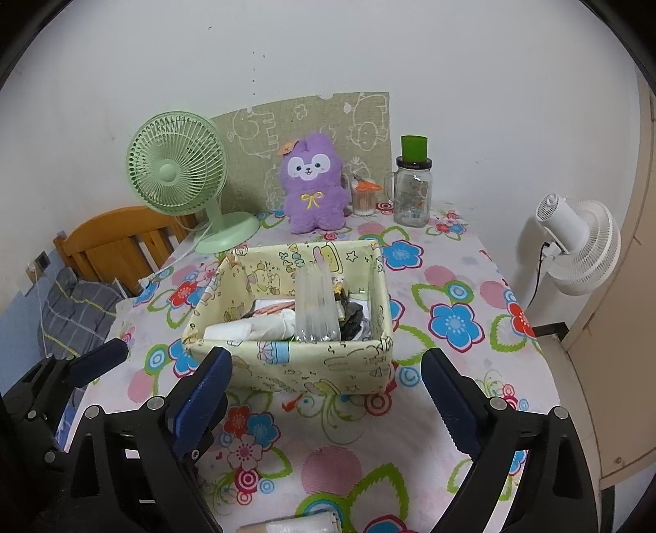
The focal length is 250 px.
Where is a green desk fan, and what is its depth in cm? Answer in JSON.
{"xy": [181, 176], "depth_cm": 36.8}
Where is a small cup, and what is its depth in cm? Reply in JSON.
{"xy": [364, 197], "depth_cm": 53.2}
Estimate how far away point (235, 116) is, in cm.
48.6
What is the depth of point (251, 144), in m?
0.534
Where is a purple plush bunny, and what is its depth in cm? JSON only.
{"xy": [315, 185], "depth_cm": 48.5}
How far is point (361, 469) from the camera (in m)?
0.190
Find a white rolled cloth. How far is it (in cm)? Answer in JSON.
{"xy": [246, 328], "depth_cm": 21.0}
